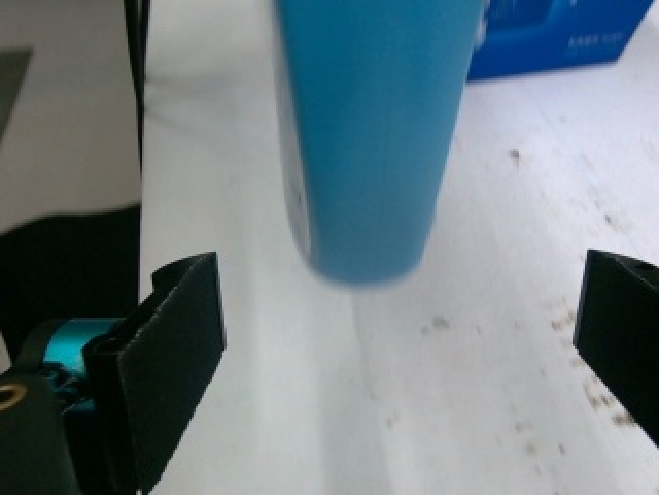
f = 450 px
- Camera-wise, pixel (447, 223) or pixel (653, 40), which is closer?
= pixel (447, 223)
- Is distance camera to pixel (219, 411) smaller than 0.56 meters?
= Yep
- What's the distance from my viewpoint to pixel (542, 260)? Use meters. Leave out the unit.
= 0.265
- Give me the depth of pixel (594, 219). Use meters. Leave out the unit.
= 0.280
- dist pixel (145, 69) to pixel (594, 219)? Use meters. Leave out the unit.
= 0.364
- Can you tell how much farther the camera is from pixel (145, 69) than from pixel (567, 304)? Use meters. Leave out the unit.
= 0.129
